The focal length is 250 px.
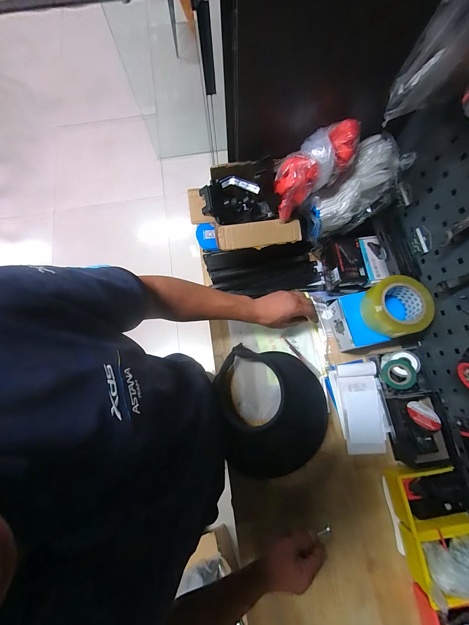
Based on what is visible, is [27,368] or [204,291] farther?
[204,291]

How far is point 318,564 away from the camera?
492 mm

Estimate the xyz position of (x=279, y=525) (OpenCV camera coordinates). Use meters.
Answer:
(0.091, 0.431, 0.509)

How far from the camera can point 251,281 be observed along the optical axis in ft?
2.188

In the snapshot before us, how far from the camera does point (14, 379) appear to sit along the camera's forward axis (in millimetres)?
184

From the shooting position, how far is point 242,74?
1.495 ft

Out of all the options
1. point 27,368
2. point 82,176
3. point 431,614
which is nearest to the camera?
point 27,368

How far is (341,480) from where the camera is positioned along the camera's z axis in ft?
1.824

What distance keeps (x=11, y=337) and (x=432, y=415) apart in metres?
0.709

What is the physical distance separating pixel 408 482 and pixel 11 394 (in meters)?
0.663

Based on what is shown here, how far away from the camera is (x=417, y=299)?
519 mm

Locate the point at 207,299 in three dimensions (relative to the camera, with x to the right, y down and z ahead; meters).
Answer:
(-0.054, -0.025, 0.498)

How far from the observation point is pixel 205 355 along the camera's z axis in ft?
4.486

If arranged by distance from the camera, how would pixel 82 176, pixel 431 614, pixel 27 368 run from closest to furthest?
pixel 27 368, pixel 431 614, pixel 82 176

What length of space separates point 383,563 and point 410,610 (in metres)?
0.077

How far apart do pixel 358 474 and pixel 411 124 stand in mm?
728

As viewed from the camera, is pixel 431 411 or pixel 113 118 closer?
pixel 431 411

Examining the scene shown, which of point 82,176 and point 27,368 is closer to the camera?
point 27,368

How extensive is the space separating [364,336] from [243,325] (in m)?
0.274

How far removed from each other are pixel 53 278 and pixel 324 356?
0.558 metres

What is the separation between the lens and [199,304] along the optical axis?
49.1 centimetres

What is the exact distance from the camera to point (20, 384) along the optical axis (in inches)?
7.28

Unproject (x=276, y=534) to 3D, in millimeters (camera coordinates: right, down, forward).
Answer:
(83, 439, 500)
